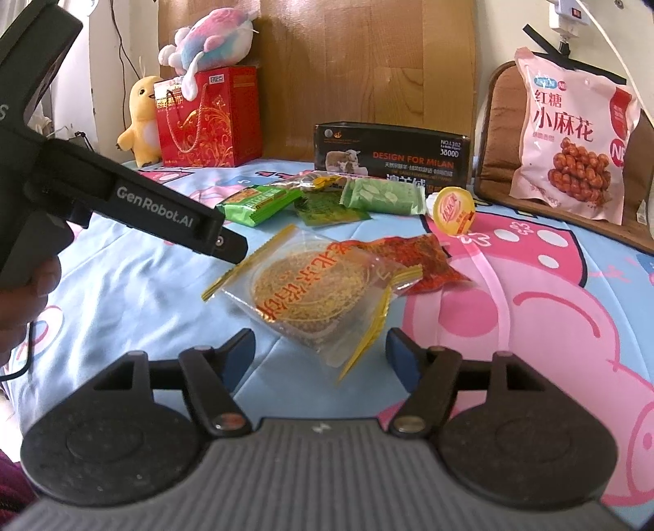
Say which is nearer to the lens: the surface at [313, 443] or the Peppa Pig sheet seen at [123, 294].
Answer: surface at [313, 443]
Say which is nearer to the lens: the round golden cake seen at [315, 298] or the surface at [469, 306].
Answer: round golden cake seen at [315, 298]
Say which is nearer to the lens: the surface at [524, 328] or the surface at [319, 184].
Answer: surface at [524, 328]
